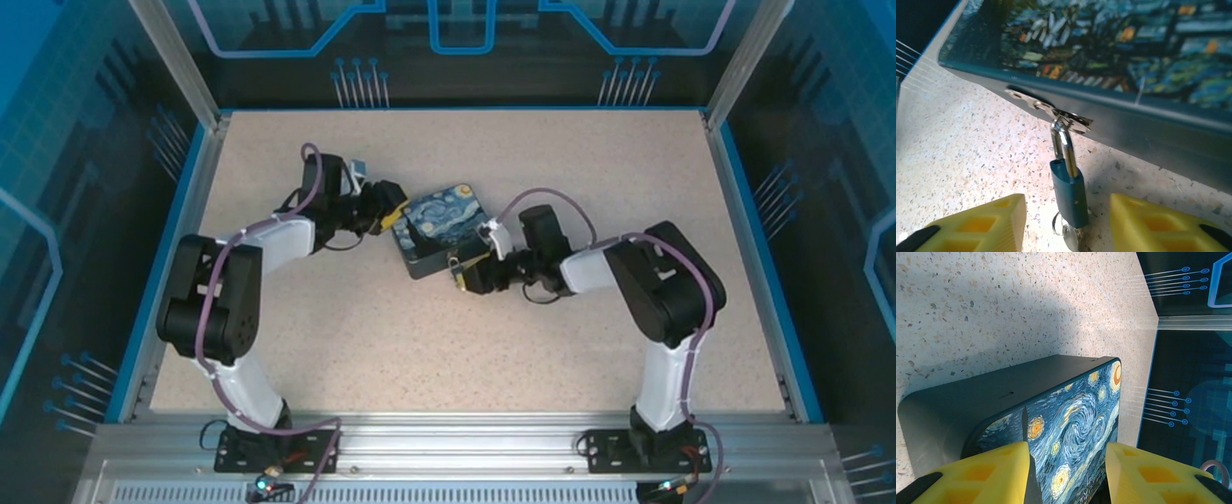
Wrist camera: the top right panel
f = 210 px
<question>Next target the metal hasp seen at x=1053, y=112: what gripper-frame move gets the fingertips there? No need to be exact.</question>
<answer>left: 6 mm, then up: 40 mm, then forward: 12 mm</answer>
<question>Next target the padlock seen at x=1068, y=192: what gripper-frame move gets the fingertips there? No need to be exact.</question>
<answer>right: 0 mm, then up: 9 mm, then back: 2 mm</answer>
<question>Next target the key seen at x=1066, y=233: what gripper-frame move gets the fingertips there? No need to be exact.</question>
<answer>left: 0 mm, then down: 27 mm, then forward: 6 mm</answer>
<question>Next target the silver shackle seen at x=1064, y=144: what gripper-frame move gets the fingertips there? No need to be exact.</question>
<answer>left: 2 mm, then up: 29 mm, then forward: 4 mm</answer>
